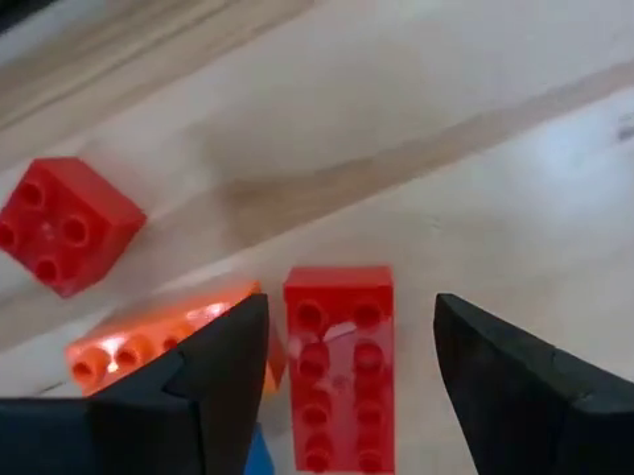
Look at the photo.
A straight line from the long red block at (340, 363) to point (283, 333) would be 3.0 centimeters long.
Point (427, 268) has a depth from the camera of 13.1 centimeters.
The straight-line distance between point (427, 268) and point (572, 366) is 6.4 centimeters.
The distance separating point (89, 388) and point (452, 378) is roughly 10.9 centimeters.
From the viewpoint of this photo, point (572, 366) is 6.8 centimeters away.
